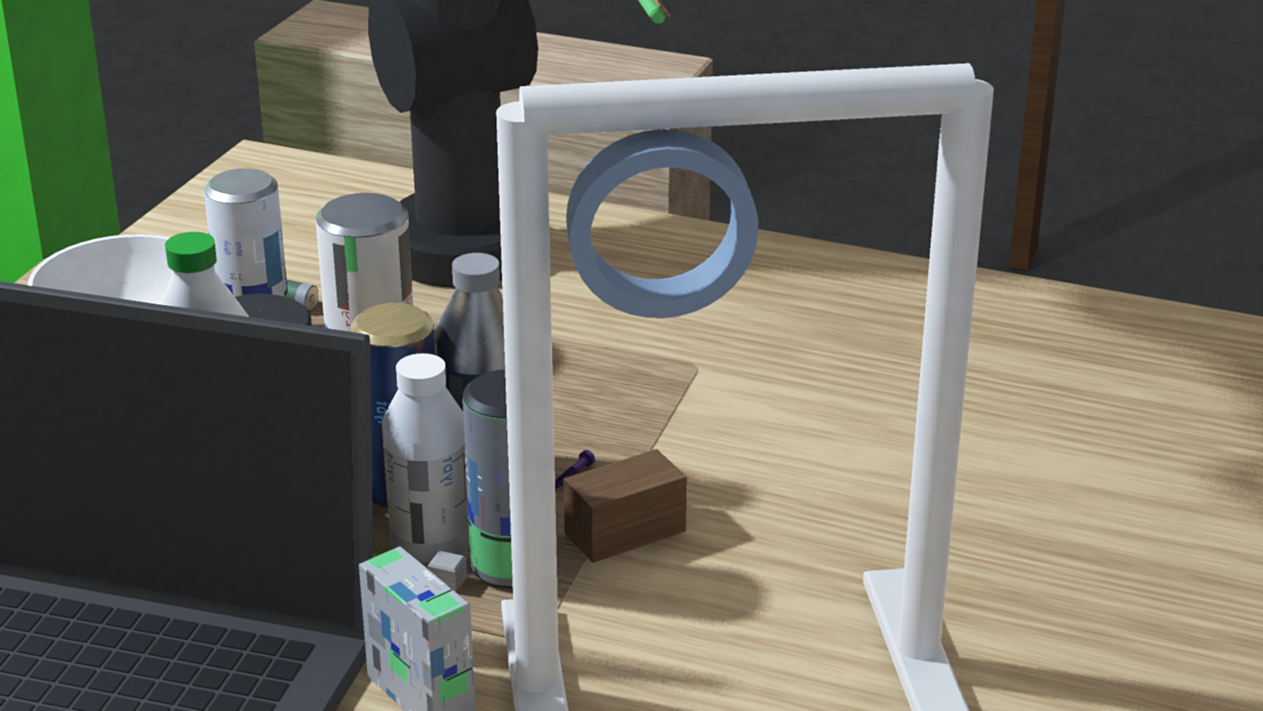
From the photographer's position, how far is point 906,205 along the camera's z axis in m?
3.89

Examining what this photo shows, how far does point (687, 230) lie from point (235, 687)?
0.67 metres

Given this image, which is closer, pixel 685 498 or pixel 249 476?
pixel 249 476

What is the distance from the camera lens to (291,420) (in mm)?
1211

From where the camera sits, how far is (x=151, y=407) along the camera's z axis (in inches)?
48.59

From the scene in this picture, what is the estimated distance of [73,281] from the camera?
159.4 centimetres

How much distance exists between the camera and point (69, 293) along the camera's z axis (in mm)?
1224

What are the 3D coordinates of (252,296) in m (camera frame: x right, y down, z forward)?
(-0.255, -0.040, 1.409)

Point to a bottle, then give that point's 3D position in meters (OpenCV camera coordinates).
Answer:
(425, 462), at (-0.128, 0.067, 1.303)

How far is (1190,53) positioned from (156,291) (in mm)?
3368

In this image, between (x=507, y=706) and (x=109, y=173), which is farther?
(x=109, y=173)

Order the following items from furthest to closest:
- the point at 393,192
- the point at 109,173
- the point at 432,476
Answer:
the point at 109,173
the point at 393,192
the point at 432,476

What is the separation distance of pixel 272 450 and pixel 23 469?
170 mm

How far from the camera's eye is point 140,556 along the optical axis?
1.28m

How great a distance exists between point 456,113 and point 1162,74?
3113mm

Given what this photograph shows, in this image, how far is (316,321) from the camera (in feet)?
5.29

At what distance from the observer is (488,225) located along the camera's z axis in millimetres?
1670

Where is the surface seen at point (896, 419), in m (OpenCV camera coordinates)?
(0.189, 0.045, 1.494)
